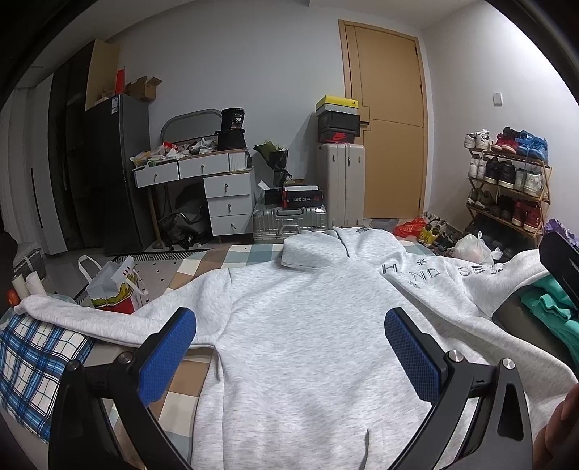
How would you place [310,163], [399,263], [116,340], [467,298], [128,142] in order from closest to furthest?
[116,340] → [467,298] → [399,263] → [128,142] → [310,163]

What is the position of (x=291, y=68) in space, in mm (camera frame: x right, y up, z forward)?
(5, 1308, 1249)

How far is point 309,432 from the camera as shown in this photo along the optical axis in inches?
5.72

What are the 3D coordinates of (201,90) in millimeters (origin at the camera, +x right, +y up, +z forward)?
(-655, 1148, 1247)

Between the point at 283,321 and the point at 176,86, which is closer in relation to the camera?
the point at 283,321

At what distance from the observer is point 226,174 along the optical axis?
1.198 m

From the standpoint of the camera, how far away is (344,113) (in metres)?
1.138

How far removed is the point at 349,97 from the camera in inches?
54.28

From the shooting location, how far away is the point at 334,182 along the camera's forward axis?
122.4 cm

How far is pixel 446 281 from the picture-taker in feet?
1.010

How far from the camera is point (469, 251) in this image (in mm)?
799

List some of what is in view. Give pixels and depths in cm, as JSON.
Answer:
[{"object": "hood", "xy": [311, 250], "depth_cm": 41.1}, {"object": "grey hoodie", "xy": [307, 325], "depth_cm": 28.1}, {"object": "door", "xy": [387, 119], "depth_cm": 147.4}, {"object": "lettered panel", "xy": [434, 275], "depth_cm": 33.7}, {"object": "checked cover", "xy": [202, 263], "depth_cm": 46.4}]

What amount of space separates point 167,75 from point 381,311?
78.07 inches

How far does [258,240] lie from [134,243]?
35.14 inches

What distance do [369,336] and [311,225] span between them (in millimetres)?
922

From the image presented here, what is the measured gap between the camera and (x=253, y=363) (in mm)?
219

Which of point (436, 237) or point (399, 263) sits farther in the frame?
point (436, 237)

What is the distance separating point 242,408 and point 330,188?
1214 mm
